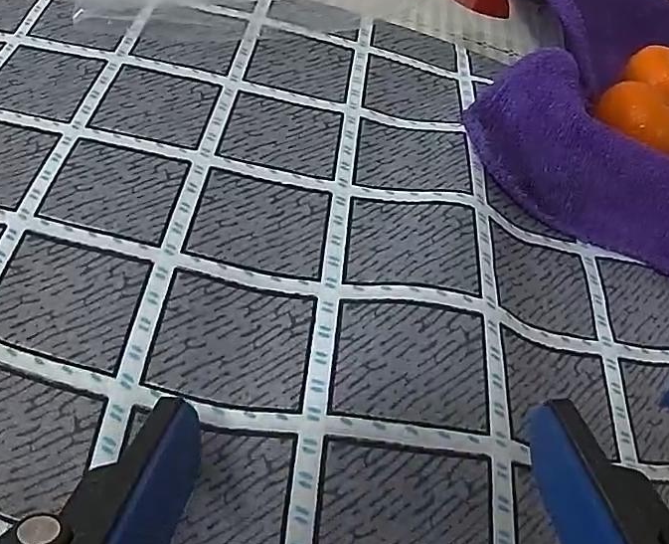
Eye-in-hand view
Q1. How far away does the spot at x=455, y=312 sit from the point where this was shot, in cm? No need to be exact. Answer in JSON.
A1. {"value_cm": 15}

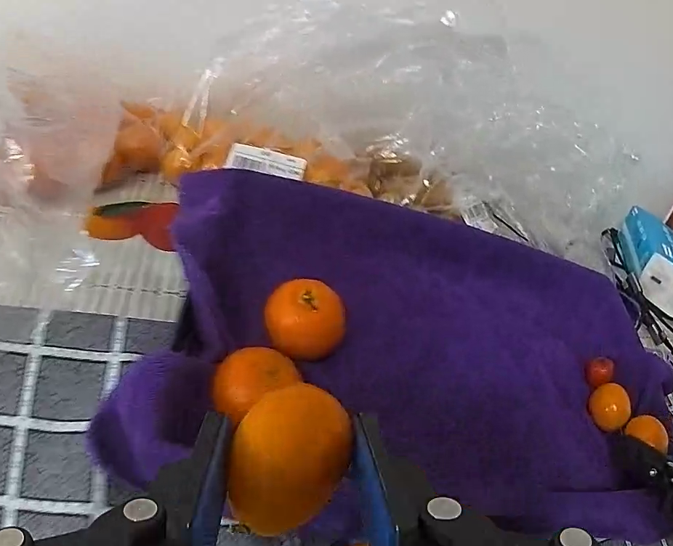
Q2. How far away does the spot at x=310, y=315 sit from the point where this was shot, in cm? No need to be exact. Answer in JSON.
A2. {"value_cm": 22}

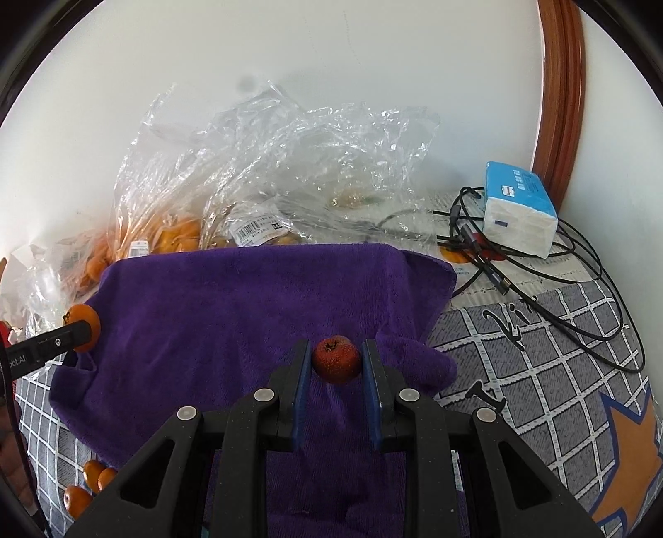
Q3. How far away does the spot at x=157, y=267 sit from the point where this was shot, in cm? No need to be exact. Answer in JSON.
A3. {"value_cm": 23}

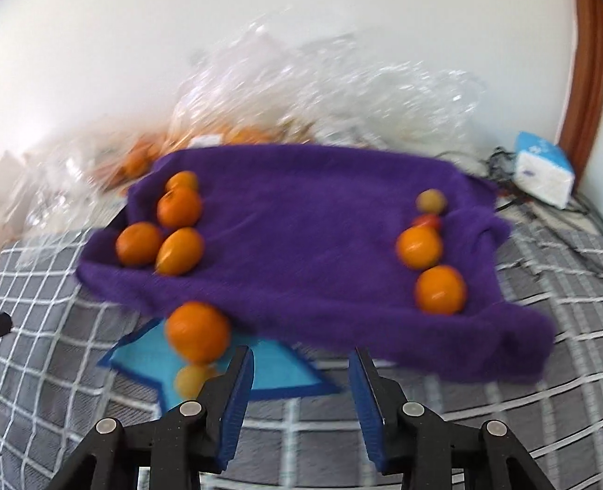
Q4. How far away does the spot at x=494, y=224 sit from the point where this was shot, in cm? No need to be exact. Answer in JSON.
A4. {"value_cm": 19}

